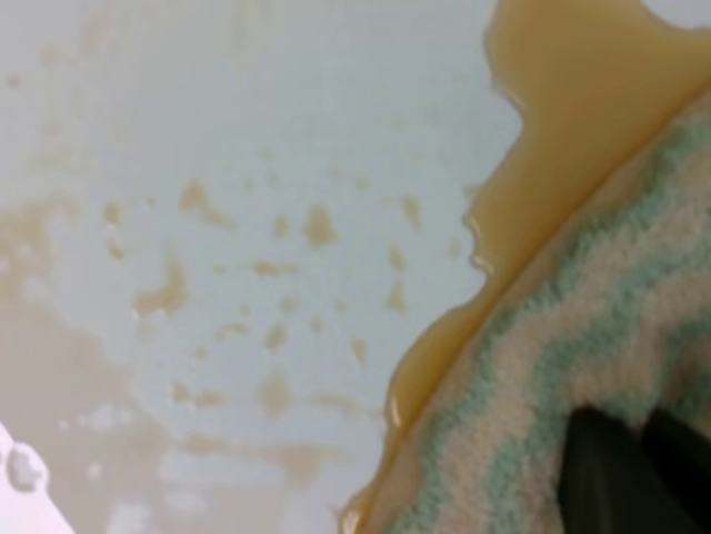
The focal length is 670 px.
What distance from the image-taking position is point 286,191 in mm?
135

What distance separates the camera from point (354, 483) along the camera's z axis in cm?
13.6

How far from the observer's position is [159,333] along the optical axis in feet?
0.47

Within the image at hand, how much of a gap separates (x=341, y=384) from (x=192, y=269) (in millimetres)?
39

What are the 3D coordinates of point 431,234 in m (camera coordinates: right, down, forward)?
(0.017, -0.010, 0.130)

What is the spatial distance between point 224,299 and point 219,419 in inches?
0.99

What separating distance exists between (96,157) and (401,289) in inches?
2.76

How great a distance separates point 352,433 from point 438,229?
0.04 m

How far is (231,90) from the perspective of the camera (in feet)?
0.45

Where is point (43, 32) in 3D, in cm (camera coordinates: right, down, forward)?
(-6.3, -5.4, 14.4)

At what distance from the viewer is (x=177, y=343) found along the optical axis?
0.14 meters

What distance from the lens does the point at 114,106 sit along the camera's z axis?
0.14 metres

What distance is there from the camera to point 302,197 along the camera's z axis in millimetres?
135

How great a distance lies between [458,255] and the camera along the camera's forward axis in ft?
0.42

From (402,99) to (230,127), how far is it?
0.04 metres

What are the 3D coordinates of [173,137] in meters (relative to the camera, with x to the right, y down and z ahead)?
(-0.035, -0.031, 0.139)

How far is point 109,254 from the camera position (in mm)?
144

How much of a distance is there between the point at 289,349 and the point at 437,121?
53 millimetres
